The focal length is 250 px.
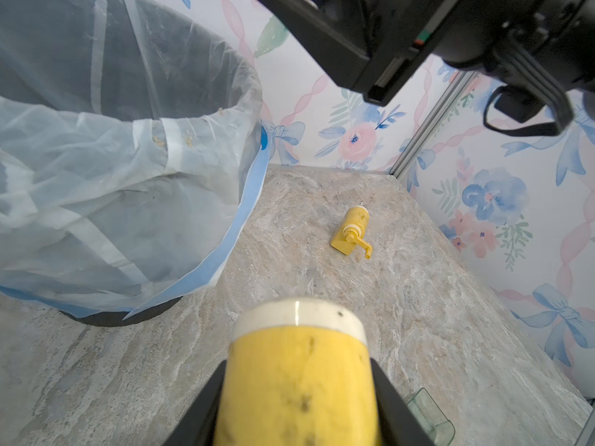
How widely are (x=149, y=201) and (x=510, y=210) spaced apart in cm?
82.3

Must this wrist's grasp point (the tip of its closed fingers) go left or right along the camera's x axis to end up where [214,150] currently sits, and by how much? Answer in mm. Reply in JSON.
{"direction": "left", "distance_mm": 52}

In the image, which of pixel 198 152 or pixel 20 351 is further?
pixel 20 351

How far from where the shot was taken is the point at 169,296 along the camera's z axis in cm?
21.4

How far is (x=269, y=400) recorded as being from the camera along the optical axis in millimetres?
61

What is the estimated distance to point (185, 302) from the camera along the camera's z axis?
1.159 ft

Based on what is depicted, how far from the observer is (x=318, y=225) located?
569mm

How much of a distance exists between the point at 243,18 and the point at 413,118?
57.6 cm

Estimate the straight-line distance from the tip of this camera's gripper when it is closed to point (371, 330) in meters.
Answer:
0.390

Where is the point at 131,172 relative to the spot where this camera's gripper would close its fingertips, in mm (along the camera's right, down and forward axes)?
(-86, -76, 35)

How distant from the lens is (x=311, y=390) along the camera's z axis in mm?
63

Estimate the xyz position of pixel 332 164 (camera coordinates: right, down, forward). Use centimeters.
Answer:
(10.9, -17.2, 79.1)

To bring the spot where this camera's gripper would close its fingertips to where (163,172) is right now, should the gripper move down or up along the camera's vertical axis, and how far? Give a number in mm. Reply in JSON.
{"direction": "up", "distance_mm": 79}

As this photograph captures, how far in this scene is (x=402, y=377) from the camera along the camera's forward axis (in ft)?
1.322

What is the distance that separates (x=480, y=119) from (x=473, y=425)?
0.697m

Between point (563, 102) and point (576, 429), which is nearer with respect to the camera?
point (563, 102)

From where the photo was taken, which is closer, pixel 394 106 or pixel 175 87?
pixel 175 87

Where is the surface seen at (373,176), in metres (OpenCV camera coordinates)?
(0.251, -0.144, 0.830)

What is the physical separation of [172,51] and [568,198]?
2.673ft

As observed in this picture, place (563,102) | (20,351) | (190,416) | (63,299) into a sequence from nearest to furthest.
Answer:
(190,416), (563,102), (63,299), (20,351)

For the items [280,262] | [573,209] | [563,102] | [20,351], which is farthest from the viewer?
[573,209]

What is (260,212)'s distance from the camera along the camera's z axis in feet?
1.729

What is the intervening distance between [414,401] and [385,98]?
430 millimetres

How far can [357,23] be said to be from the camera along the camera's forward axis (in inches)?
4.73

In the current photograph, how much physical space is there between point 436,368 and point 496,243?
1.430 feet

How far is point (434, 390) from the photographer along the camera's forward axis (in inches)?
16.11

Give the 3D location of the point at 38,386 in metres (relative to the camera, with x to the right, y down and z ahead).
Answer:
(-0.262, 0.155, 0.248)
